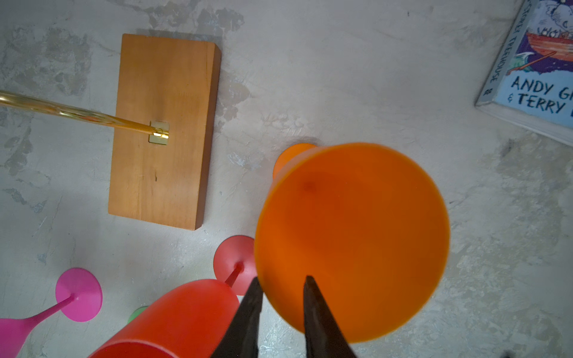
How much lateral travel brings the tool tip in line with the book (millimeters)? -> I'd say 238 millimeters to the right.
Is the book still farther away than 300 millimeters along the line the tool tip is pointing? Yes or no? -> No.
